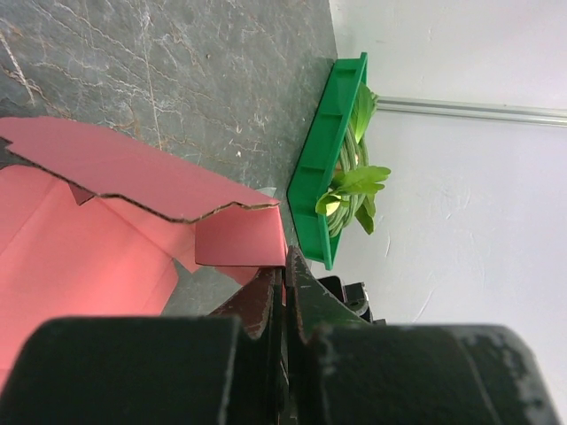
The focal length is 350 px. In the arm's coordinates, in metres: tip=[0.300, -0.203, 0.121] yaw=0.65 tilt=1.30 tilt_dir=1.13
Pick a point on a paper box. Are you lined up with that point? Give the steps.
Paper box: at (101, 208)
Going straight down, the gripper lands at: (88, 227)
Error right in the image ~ 0.010 m
Error up in the image ~ 0.006 m
Image right, in the arm's axes = (cos(yaw), sin(yaw)) = (cos(0.65), sin(0.65)) = (0.796, 0.605)
Image up, in the arm's axes = (-sin(yaw), cos(yaw)) = (-0.605, 0.796)
Move = error right * image right + error up * image up = 0.010 * (0.796, 0.605) + 0.006 * (-0.605, 0.796) = (0.004, 0.011) m
Goal = tip + move = (0.300, -0.203) + (0.004, 0.011) = (0.304, -0.192) m
Distance to move = sqrt(0.004**2 + 0.011**2) = 0.012 m
Lined up (within 0.02 m)? 0.012 < 0.02, so yes
